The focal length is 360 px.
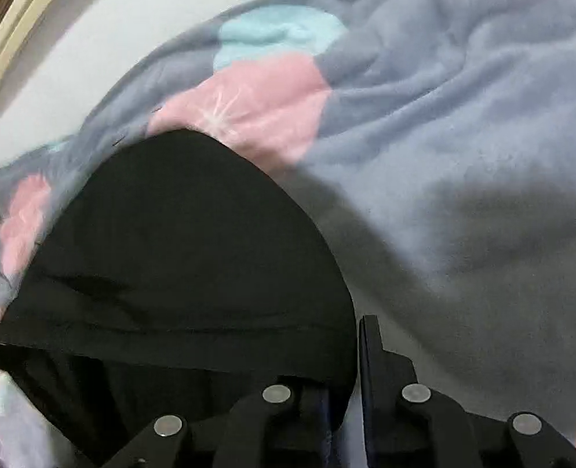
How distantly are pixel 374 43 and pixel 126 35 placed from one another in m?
0.359

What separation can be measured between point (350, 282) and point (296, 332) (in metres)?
0.070

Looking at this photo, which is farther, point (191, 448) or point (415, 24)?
point (415, 24)

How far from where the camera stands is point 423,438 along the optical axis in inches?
2.56

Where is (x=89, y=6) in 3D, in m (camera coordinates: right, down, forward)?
(-0.287, -0.299, 0.358)

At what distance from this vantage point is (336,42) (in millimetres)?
276

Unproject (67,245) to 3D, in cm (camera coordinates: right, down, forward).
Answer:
(-16.3, 0.8, 22.6)

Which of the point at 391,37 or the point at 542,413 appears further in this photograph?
the point at 391,37

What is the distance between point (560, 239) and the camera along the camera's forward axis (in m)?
0.136

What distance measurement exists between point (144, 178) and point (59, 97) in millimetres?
480

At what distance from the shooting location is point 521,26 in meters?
0.182

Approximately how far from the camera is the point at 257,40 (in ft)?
1.118

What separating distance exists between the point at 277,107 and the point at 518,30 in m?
0.200

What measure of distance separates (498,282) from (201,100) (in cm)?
31.8

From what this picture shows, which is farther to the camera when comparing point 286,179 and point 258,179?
point 286,179

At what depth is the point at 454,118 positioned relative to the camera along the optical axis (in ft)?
0.632

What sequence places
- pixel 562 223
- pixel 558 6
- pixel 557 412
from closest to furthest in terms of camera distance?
1. pixel 557 412
2. pixel 562 223
3. pixel 558 6

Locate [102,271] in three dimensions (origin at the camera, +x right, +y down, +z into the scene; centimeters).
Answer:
(-12.3, 2.4, 21.2)

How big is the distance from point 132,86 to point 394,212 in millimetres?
422

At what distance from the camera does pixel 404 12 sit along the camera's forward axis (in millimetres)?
243

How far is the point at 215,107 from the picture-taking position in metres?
0.330

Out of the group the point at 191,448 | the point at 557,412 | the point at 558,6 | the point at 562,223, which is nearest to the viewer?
the point at 191,448

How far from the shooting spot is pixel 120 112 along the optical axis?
44.7 centimetres
